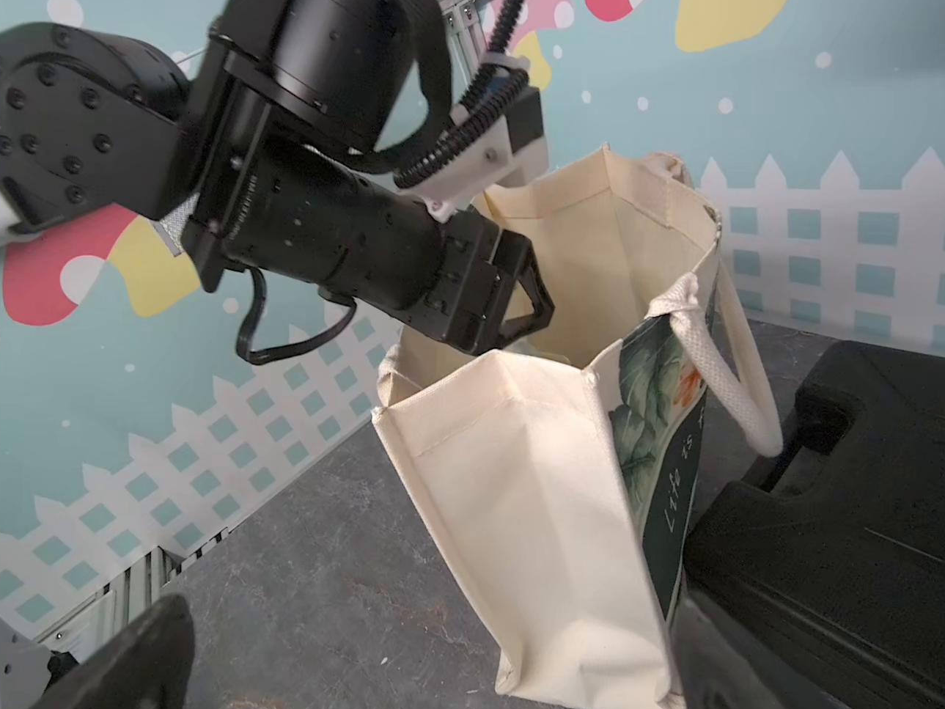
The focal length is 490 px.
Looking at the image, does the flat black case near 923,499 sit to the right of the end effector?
yes
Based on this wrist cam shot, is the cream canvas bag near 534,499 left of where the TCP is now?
no
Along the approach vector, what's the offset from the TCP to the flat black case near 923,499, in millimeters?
161 millimeters
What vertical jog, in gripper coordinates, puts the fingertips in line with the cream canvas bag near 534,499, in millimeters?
down 102 millimeters
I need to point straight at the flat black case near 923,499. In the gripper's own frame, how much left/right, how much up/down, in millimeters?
right 284 millimeters, down 112 millimeters
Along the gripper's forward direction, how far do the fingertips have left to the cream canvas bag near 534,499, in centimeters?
14.8 centimeters
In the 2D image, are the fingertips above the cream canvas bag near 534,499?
no
